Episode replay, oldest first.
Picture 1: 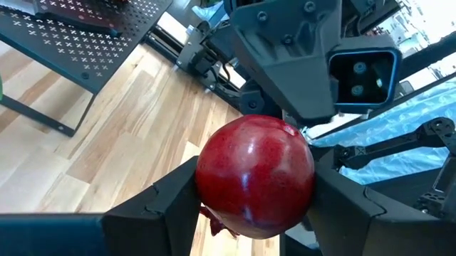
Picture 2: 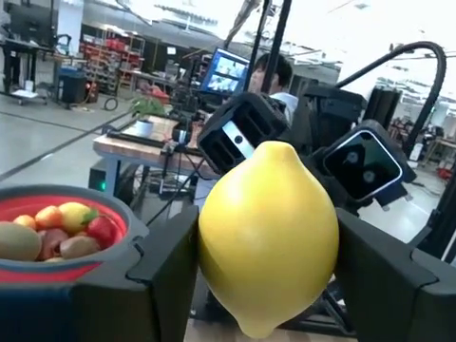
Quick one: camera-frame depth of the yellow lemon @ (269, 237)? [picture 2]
I'd estimate 8.0 centimeters.

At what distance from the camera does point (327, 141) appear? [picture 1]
Estimated at 267.7 centimeters.

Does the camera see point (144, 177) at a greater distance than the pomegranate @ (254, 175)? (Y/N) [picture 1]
Y

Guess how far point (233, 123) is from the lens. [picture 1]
Maybe 9.1 centimeters.

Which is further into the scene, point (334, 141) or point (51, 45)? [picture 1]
I'd go with point (334, 141).

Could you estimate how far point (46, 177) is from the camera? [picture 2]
Approximately 305.2 centimeters.

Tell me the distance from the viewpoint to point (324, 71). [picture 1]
Maybe 10.0 centimeters.

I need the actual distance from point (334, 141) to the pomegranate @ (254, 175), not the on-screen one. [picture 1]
Looks like 278.9 centimeters.

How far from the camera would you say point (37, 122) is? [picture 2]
Depth: 461.3 centimeters.

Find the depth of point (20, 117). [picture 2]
Around 464.7 centimeters.

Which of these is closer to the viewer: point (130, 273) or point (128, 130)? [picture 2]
That would be point (130, 273).

